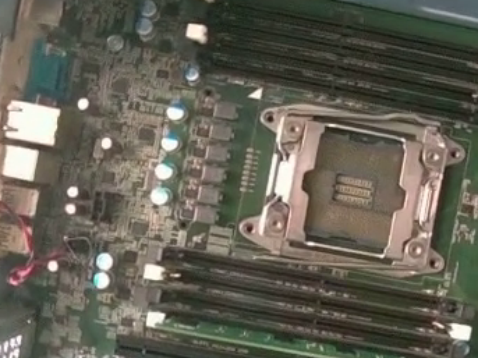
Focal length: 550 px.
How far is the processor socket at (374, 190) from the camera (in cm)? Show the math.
Actual span ≈ 8.4 cm
Edge pixels: (270, 172), (438, 202)
Span in the image = √((438 − 270)² + (202 − 172)²) = 171 px
Distance = focal length × actual span ÷ span in the image = 550 × 8.4 ÷ 171 = 27.0 cm
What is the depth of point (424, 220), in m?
0.272
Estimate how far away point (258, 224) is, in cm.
27.5
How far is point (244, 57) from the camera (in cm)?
27.4
